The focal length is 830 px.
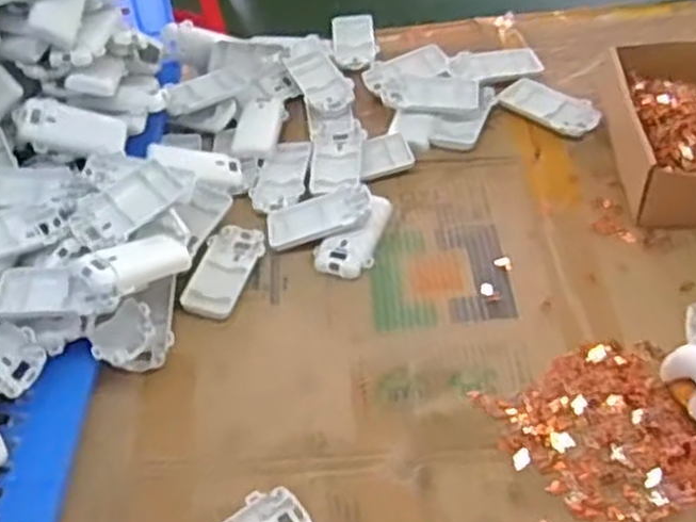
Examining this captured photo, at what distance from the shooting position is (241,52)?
0.867 m

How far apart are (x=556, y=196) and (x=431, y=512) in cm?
31.4

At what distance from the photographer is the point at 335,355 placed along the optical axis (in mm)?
656

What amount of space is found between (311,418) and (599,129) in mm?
389

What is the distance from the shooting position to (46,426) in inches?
23.01

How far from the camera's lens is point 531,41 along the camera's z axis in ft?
2.943

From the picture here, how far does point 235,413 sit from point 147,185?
0.199 meters

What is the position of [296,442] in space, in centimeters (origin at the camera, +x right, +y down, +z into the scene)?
(-3.9, 13.0, 60.8)

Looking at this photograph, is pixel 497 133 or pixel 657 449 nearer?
pixel 657 449

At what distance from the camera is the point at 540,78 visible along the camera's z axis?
33.31 inches

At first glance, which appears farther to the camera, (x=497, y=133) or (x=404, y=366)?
(x=497, y=133)

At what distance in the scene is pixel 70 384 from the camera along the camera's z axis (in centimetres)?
60.2

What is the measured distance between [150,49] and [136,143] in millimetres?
111

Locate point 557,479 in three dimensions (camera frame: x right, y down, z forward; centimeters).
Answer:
(13.8, 14.5, 58.2)

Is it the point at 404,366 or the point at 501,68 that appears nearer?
the point at 404,366

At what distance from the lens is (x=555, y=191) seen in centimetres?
75.7

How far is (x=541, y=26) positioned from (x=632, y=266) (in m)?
0.335

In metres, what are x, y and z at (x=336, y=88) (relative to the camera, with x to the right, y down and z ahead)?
(-0.014, -0.177, 0.846)

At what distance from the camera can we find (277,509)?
571 millimetres

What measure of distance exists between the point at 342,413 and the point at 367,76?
38.9 cm

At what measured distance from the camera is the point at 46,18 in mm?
696
